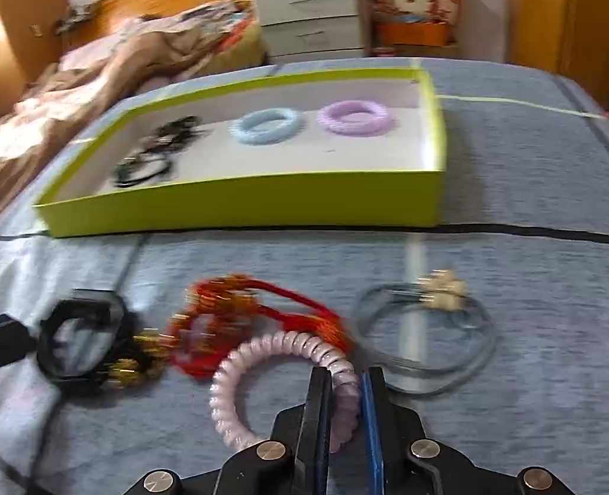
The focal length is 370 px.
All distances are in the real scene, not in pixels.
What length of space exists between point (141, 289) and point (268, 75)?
29.8 centimetres

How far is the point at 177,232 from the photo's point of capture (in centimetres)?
20.4

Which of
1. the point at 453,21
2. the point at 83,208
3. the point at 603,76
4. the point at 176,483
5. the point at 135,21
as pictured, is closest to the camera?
the point at 176,483

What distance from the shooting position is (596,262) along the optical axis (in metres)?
0.134

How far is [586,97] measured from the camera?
10.33 inches

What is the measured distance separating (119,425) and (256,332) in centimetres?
7.3

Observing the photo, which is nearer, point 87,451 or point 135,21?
point 87,451

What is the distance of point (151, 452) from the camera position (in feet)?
0.377

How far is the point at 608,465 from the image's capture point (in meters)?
0.074

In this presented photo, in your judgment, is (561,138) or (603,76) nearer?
(561,138)

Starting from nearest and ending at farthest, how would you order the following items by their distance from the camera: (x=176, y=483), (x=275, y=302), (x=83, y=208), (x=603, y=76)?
(x=176, y=483) → (x=275, y=302) → (x=83, y=208) → (x=603, y=76)

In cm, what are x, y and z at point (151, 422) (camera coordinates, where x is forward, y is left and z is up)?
(12.4, 6.3, -6.7)

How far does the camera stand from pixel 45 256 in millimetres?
224

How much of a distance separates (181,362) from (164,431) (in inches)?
1.15

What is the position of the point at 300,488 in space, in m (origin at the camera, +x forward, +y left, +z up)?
(0.065, 0.002, -0.051)

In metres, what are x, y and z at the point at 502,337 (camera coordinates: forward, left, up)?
(0.122, -0.076, -0.033)

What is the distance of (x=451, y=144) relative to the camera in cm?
22.1

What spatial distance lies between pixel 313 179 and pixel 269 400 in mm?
95

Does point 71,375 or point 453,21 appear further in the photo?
point 453,21

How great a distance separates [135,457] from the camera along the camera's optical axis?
0.373 ft

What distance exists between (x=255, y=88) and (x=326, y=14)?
109.8 centimetres

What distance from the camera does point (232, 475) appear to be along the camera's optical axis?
0.216 ft

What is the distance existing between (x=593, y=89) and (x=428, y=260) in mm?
1039
